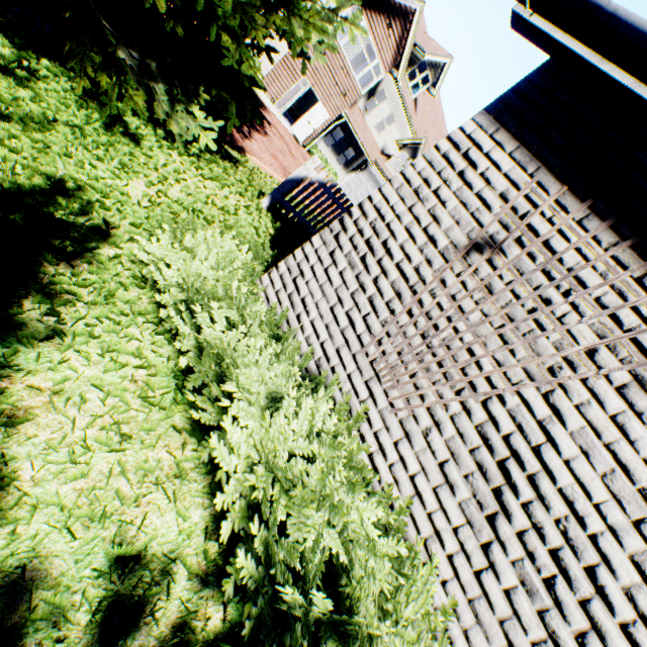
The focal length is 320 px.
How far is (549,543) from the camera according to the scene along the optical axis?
1.92 meters

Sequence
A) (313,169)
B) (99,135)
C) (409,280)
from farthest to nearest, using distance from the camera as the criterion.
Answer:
(313,169), (99,135), (409,280)

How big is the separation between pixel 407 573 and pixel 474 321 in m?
1.72

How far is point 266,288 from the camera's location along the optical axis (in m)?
3.45

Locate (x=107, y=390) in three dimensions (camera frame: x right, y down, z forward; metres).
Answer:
(-1.49, 0.46, 2.23)

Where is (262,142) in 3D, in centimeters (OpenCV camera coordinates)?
(-231, -686, 1223)

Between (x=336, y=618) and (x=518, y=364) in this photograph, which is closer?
(x=336, y=618)

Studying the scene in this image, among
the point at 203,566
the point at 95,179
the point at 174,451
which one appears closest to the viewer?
the point at 203,566

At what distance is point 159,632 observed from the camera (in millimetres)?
1745

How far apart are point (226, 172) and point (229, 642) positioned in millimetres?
6813

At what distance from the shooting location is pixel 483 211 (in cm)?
254

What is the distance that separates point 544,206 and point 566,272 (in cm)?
51

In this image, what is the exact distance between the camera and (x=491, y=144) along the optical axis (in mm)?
2631

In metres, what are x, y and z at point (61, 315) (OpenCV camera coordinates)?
(-1.98, -0.06, 2.44)

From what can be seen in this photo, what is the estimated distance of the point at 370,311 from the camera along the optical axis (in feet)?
9.21

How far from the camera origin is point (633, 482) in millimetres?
1812

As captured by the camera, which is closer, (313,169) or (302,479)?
(302,479)

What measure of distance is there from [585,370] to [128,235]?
428 centimetres

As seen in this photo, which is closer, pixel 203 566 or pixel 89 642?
pixel 89 642

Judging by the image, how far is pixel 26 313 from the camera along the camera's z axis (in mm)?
2357

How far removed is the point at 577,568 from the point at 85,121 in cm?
656

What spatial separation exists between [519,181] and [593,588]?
2.64m

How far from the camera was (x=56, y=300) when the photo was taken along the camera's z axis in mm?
2496
